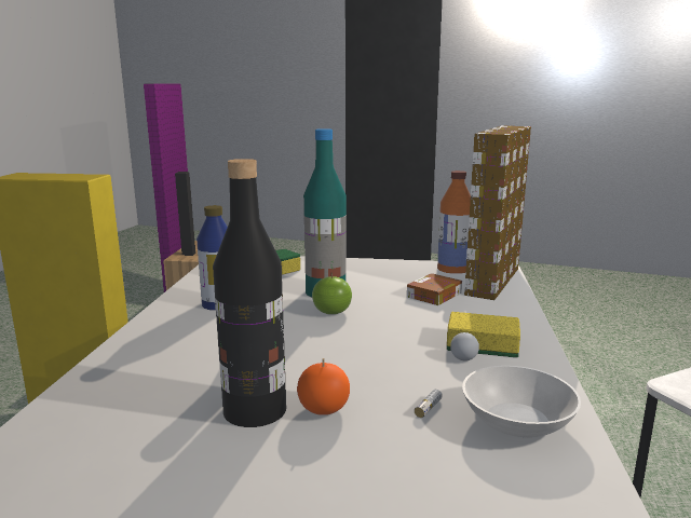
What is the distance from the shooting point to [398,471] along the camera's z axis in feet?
1.959

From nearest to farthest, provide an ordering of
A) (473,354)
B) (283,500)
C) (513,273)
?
(283,500) → (473,354) → (513,273)

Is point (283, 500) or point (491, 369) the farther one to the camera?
point (491, 369)

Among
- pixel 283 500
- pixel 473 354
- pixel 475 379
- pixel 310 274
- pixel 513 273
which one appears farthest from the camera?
pixel 513 273

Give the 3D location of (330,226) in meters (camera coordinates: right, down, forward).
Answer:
(-0.026, -0.058, 1.027)

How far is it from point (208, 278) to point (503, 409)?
0.539m

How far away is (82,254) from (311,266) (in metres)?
1.262

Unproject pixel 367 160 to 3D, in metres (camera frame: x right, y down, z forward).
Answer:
(0.092, -0.412, 2.431)

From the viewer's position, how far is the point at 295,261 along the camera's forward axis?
3.977 feet

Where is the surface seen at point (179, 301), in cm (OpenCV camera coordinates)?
(-30.0, 7.7, 105.6)

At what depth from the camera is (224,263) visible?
62.5 centimetres

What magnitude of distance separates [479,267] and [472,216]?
0.094 m

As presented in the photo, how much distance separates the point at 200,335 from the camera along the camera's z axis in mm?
917

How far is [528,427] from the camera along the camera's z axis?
0.614m

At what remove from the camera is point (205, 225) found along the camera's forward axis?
38.89 inches

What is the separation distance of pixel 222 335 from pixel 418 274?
2.046 feet

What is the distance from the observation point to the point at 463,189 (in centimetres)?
117.2

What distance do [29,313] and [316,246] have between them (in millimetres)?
1528

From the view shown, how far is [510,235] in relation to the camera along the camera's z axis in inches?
43.52

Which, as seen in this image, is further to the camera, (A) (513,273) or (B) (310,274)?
(A) (513,273)

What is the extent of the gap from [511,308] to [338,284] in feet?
1.018

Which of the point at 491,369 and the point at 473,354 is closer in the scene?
the point at 491,369

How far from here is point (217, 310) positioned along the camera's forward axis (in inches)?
25.56
